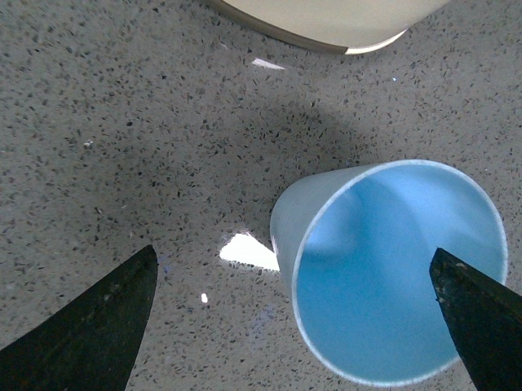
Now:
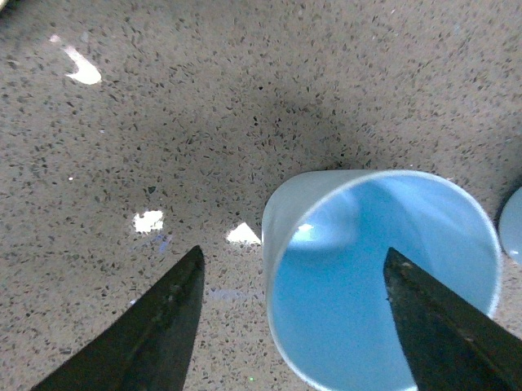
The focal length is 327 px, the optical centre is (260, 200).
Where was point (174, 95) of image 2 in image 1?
[461, 121]
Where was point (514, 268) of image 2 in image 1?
out of view
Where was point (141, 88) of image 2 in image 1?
[441, 112]
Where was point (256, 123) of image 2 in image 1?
[510, 152]
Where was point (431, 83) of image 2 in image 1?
out of view
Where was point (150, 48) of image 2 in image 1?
[453, 82]
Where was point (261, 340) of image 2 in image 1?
hidden
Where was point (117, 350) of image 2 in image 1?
on the gripper
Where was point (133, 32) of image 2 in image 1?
[444, 68]
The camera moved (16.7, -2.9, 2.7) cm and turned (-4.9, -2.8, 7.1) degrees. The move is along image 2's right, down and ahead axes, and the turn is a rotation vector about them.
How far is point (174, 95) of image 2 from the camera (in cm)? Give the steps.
Same point in image 1: (461, 121)
Lens distortion: small
Corrected for the turn = (461, 121) rotated by (4.9, 2.8, -7.1) degrees = (476, 61)
Shift in x = 476 - 174 = 302 px
Pixels from centre = 476 - 260 = 216 px
Depth = (focal length · move right - pixels from centre · move ahead) / shift = (327 · 16.7 - 216 · 2.7) / 302 = (5460.9 - 583.2) / 302 = 4877.7 / 302 = 16.2 cm
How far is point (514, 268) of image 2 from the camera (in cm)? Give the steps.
Same point in image 1: out of view, so can't triangulate
Depth by eye ≈ 20.5 cm
